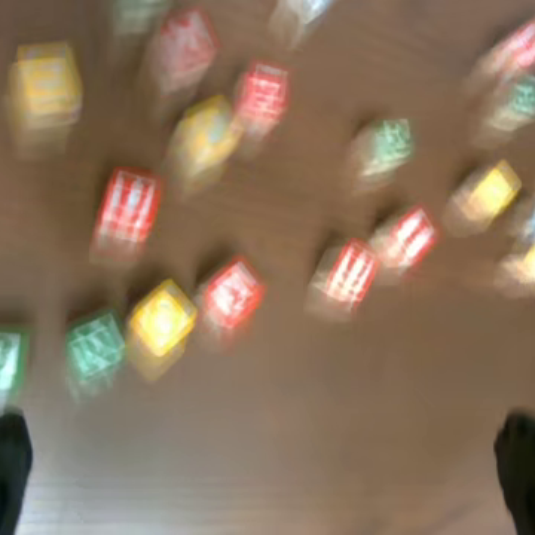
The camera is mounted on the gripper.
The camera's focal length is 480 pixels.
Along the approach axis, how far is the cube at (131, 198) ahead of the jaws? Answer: 21.1 centimetres.
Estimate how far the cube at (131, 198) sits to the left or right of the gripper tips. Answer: Left 7.7 centimetres.
